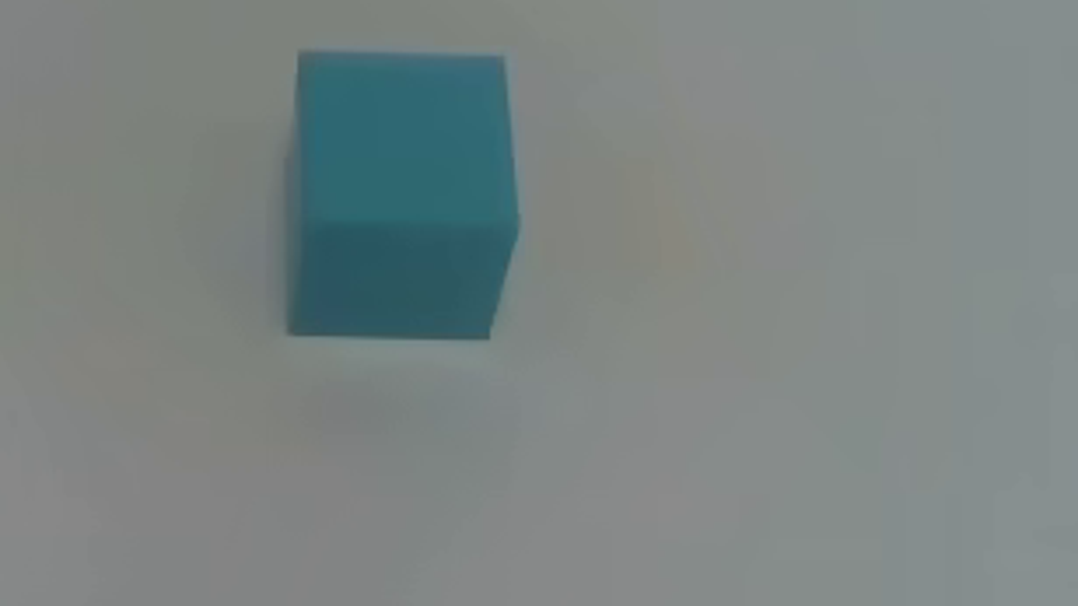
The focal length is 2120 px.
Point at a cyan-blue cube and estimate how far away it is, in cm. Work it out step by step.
Location: (400, 176)
Edge pixels: (402, 54), (402, 338)
Apparent span = 338 - 54 = 284 px
Physical span ~ 5.4 cm
Distance from the camera = focal length * physical span / apparent span = 2120 * 5.4 / 284 = 40.3 cm
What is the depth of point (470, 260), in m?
0.385
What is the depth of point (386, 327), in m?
0.402
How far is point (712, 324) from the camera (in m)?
0.408
